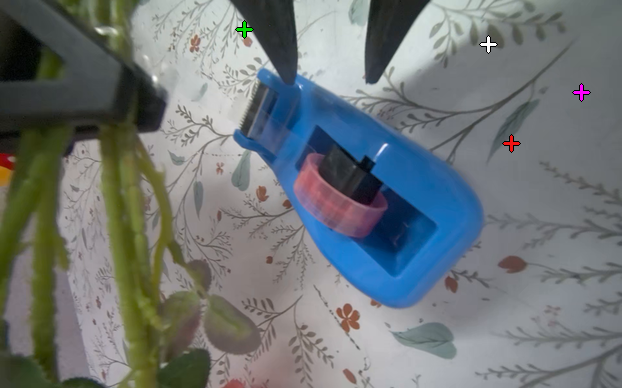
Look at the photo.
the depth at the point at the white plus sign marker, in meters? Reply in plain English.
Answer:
Somewhere near 0.095 m.
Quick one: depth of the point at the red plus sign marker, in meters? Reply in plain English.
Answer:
It's about 0.093 m away.
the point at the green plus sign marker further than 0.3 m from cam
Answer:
no
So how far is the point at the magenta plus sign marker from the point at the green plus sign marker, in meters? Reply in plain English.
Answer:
~0.190 m
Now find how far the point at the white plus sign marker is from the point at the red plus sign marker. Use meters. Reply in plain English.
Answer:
approx 0.042 m
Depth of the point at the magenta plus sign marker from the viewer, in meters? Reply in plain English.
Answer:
The point at the magenta plus sign marker sits about 0.083 m away.
